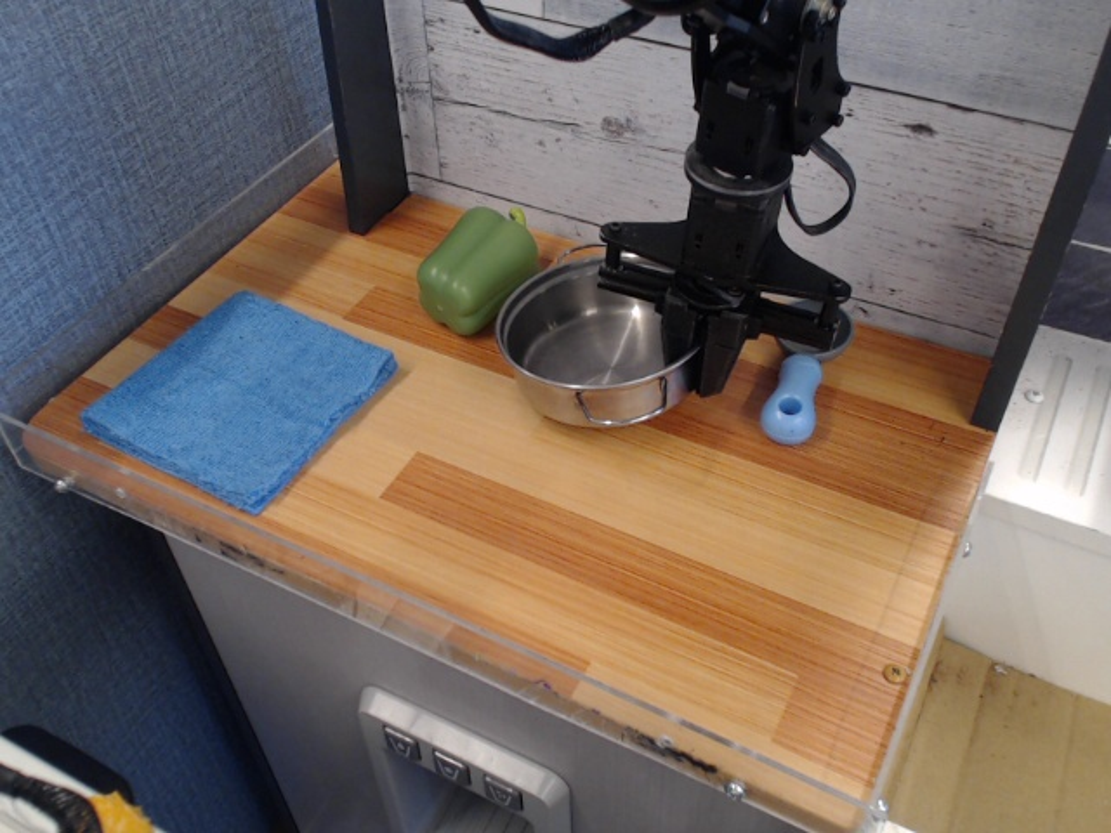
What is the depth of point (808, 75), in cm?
35.1
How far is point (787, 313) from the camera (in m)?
0.432
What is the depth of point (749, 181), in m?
0.383
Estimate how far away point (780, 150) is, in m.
0.381
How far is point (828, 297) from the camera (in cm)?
41.2
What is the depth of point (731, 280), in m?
0.418
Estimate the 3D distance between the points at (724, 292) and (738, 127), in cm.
8.5
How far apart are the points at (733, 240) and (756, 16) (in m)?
0.101
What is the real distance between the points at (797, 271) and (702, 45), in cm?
10.0
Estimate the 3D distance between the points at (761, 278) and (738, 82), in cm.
8.2
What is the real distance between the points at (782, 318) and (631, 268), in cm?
6.7
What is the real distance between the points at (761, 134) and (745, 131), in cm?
0.6
